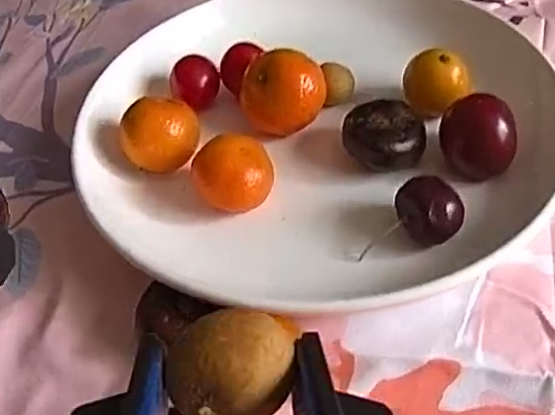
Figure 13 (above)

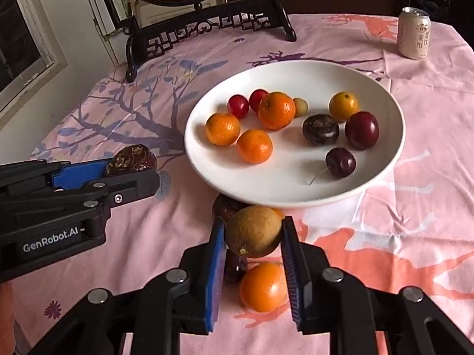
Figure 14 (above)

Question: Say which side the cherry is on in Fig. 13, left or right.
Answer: Right.

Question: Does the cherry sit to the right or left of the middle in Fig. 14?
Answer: Right.

